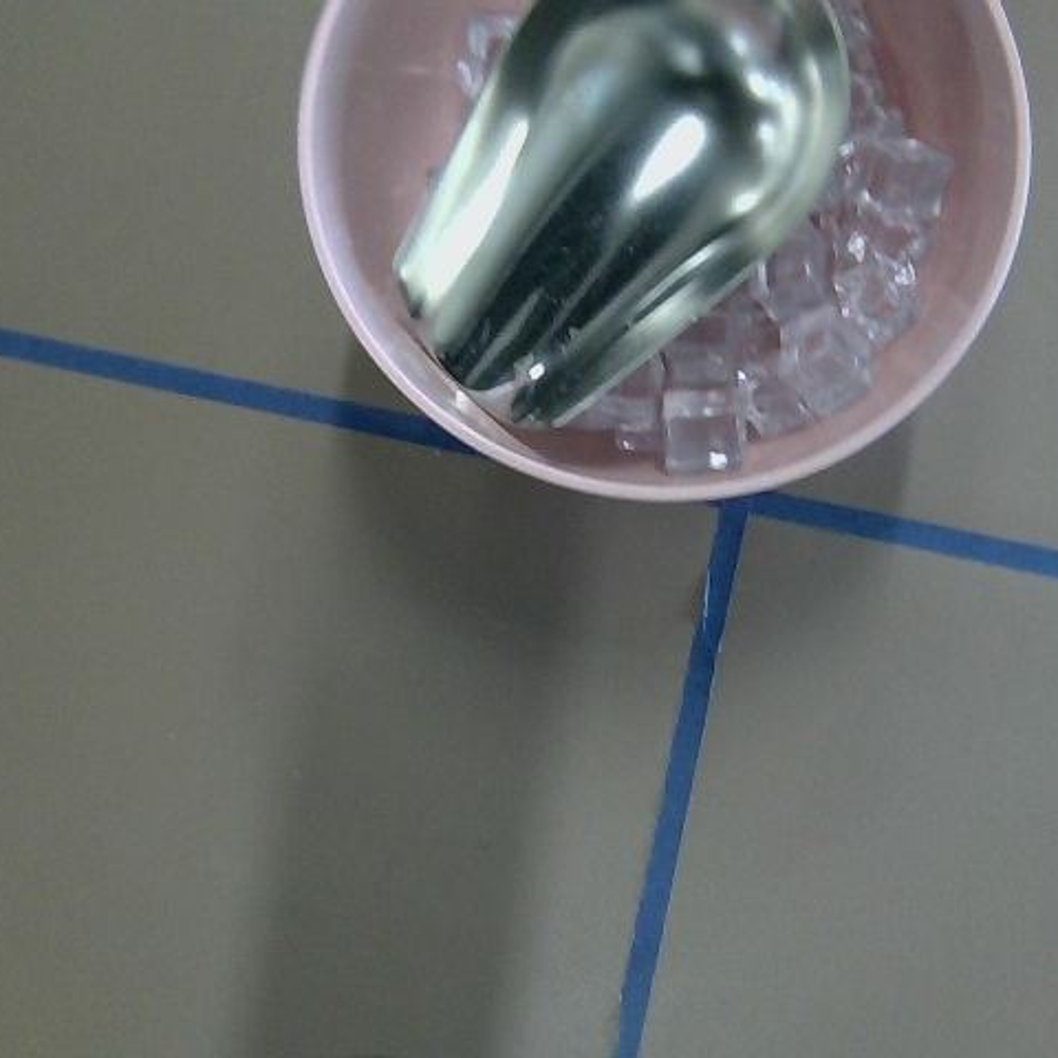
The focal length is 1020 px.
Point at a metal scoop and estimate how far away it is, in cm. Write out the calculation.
Position in the image: (646, 144)
Opposite edges: (477, 104), (753, 261)
Span in the image = √((753 - 477)² + (261 - 104)²) = 318 px
Real span ≈ 9.2 cm
Distance = focal length · real span / span in the image = 1020 · 9.2 / 318 = 29.5 cm
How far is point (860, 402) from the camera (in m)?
0.307
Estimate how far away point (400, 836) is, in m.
0.358
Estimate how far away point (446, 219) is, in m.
0.302
